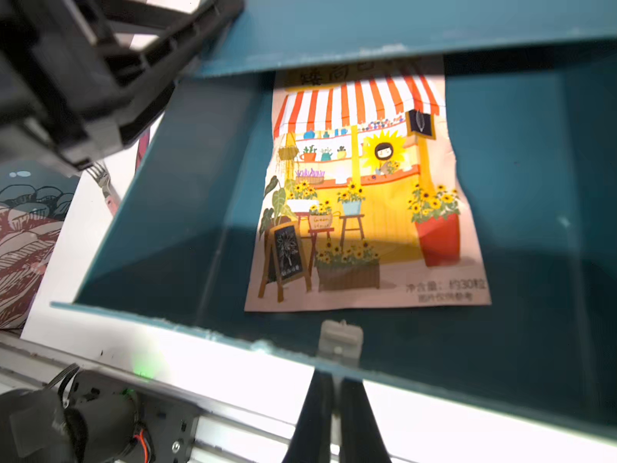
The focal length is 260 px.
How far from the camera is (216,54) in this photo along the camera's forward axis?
118 millimetres

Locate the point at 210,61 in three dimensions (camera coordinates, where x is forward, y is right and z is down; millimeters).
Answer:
(118, -42, -70)

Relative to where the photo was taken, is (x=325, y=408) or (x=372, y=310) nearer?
(x=325, y=408)

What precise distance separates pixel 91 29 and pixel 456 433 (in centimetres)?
34.3

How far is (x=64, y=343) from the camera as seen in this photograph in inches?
16.78

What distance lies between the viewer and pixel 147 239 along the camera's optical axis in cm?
11.4

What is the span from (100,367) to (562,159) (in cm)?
52.6

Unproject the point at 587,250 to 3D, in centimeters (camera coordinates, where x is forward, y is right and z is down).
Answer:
(9.4, 11.2, 0.7)

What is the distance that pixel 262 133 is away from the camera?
0.17 m

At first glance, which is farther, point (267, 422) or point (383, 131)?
point (267, 422)

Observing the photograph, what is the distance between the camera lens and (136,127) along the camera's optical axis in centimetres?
12.2

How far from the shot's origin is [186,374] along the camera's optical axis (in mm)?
340

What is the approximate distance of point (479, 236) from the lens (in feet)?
0.36

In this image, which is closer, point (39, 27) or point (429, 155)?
point (39, 27)

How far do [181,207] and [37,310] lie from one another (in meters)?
0.53

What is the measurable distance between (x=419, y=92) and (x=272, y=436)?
332 mm

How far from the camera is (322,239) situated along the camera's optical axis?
13.1 centimetres

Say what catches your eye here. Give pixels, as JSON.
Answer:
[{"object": "small grey handle", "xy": [341, 337]}]
